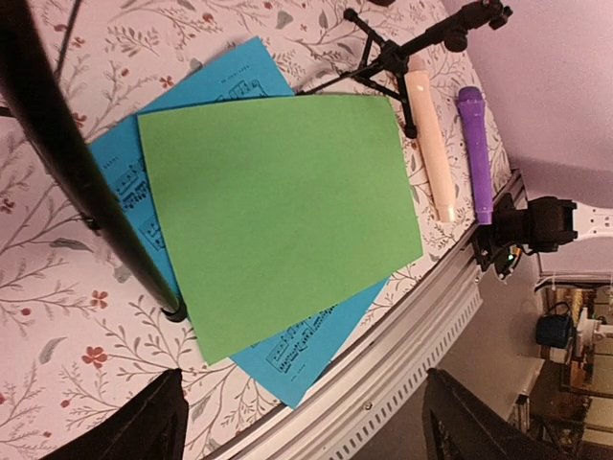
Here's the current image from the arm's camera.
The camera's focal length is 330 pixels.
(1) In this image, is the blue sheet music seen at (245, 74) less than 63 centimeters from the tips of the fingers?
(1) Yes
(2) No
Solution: 1
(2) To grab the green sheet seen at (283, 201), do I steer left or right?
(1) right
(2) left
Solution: 2
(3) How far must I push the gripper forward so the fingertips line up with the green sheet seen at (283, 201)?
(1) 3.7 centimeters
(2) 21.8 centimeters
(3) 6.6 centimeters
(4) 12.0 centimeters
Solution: 2
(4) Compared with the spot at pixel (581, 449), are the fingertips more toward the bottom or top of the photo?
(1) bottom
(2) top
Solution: 2
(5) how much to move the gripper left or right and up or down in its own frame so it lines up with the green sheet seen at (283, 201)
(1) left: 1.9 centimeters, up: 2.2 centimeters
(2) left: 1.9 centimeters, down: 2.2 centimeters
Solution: 2
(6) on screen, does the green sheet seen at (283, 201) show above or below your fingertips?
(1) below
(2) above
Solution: 2
